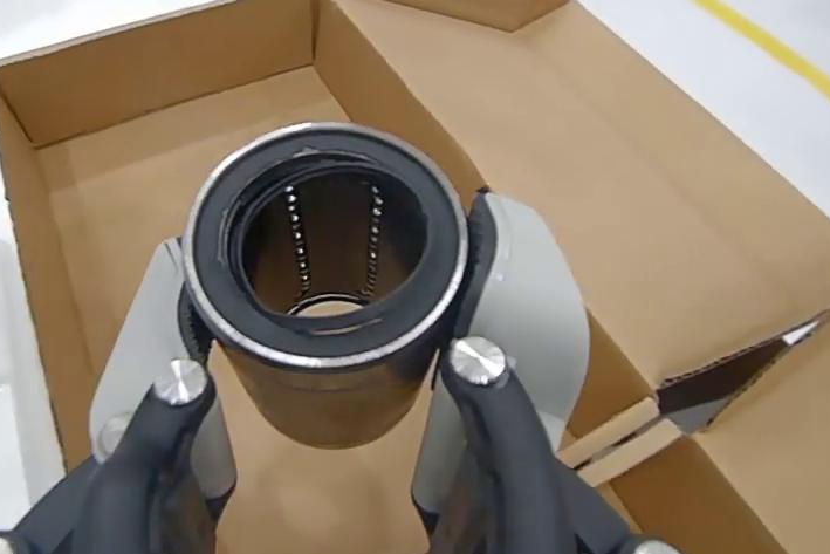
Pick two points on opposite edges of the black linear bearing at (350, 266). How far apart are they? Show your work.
True size: about 5.3 cm
Edges: (222, 347), (459, 199)
Size in the image = sqrt((459 - 222)^2 + (347 - 199)^2) = 279 px
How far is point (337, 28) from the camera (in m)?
0.372
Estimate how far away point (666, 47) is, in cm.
151.4
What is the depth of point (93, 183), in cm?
35.6
